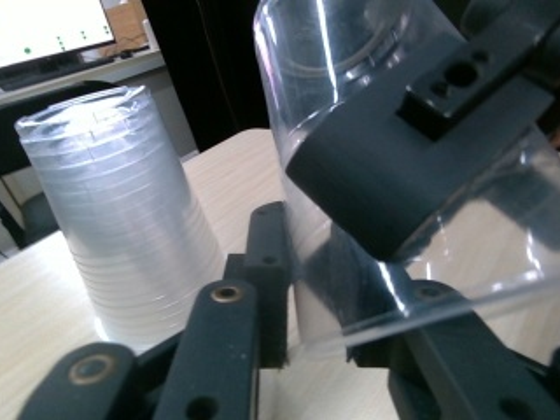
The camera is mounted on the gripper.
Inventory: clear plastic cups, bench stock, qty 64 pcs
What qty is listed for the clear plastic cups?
64 pcs
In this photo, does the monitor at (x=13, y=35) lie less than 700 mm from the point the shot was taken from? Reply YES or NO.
NO
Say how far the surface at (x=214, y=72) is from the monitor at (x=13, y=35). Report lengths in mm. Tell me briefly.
Between the surface at (x=214, y=72) and the monitor at (x=13, y=35), the distance is 823 mm.
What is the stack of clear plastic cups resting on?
The stack of cups is on the light wood-look table.
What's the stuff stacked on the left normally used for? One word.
Drinking
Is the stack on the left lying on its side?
No, it's standing up.
